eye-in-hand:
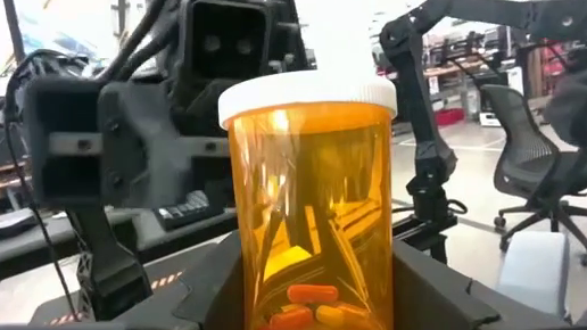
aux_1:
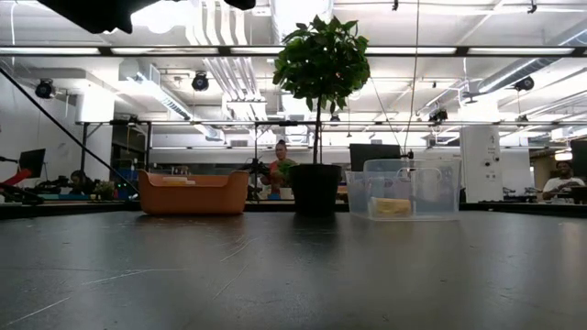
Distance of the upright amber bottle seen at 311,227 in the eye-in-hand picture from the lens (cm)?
7.9 centimeters.

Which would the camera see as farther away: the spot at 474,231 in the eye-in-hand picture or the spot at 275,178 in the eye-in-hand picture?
The spot at 474,231 in the eye-in-hand picture.

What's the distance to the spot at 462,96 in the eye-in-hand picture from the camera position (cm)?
523.9 centimeters.

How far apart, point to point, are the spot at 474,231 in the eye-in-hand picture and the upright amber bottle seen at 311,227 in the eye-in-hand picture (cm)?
270.2 centimeters.

